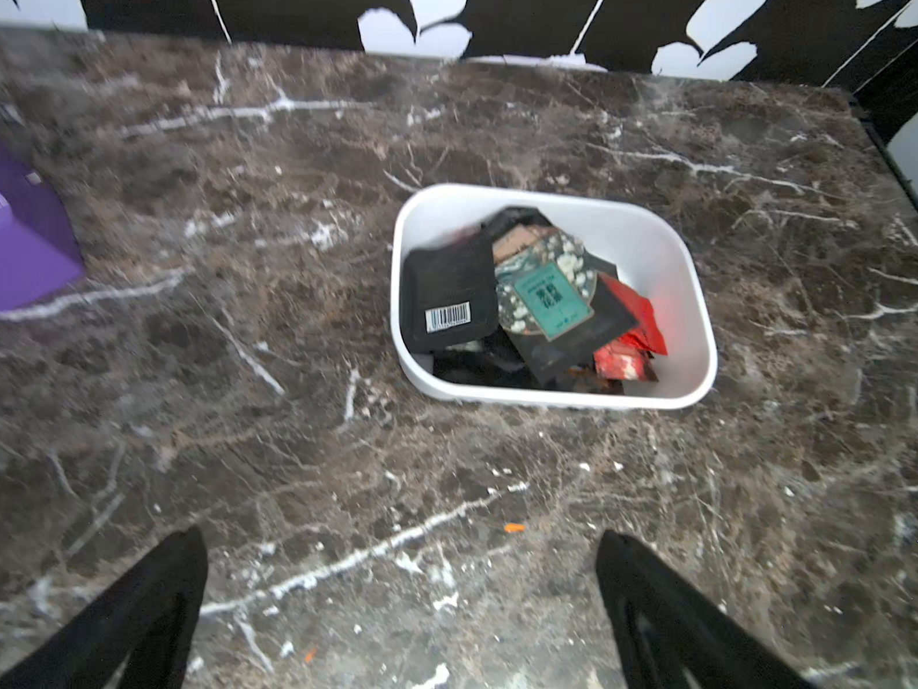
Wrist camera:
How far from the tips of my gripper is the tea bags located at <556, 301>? 233 mm
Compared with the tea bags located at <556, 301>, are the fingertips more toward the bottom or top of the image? bottom
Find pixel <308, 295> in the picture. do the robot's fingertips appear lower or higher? lower
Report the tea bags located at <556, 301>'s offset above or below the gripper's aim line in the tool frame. down 24 mm
